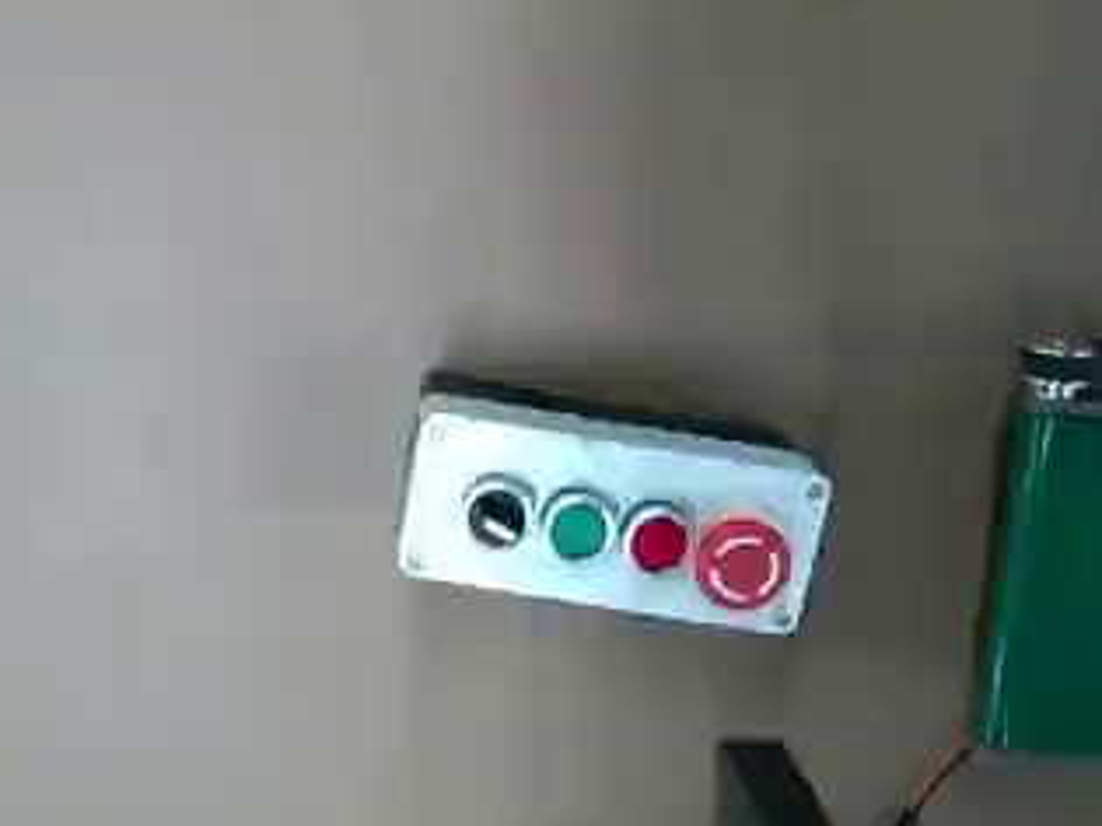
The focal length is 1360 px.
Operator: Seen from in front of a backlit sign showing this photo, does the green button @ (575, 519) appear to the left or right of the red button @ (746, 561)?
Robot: Left.
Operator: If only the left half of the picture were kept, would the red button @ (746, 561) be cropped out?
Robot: Yes.
